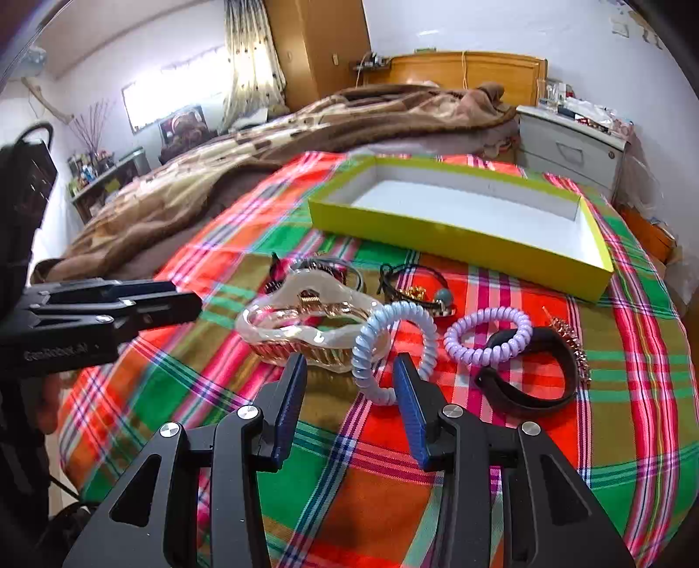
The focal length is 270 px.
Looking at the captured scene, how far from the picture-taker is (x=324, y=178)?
1.227ft

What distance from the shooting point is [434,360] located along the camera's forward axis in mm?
139

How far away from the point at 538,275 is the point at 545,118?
816 millimetres

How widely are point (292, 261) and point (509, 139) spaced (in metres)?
0.968

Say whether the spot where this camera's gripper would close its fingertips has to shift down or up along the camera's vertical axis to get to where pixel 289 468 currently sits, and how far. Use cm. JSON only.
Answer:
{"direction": "down", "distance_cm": 5.1}

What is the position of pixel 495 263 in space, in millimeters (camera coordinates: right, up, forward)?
(115, 23, 186)

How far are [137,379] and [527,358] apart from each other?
283 mm

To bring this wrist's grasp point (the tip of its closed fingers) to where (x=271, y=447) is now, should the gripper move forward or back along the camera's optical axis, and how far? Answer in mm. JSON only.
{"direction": "back", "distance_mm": 62}

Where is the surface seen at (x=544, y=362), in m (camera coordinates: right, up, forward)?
(0.123, -0.043, 0.131)

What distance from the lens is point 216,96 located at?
1753 mm

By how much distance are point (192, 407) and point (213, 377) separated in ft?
0.088

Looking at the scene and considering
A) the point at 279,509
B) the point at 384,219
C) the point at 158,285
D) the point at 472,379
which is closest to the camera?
the point at 279,509

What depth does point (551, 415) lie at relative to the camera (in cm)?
10.6

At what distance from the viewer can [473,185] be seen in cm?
28.4

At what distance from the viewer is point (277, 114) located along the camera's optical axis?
6.554 feet

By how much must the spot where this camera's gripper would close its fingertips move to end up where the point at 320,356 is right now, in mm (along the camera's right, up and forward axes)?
(-16, 2, 14)

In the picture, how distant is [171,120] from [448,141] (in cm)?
237.6

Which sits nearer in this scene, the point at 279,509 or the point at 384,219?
the point at 279,509

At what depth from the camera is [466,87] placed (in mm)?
1023

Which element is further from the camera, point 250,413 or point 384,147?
point 384,147

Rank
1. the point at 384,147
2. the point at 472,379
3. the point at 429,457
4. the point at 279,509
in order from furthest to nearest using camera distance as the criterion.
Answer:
the point at 384,147 > the point at 472,379 > the point at 279,509 > the point at 429,457

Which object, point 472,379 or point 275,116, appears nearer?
point 472,379

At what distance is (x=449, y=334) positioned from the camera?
149 mm

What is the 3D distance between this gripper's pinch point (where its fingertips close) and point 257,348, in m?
0.057

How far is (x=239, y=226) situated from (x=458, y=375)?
291mm

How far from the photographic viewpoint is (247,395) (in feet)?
0.486

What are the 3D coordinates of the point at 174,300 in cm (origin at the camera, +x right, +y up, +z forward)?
(-9.7, -0.4, 12.8)
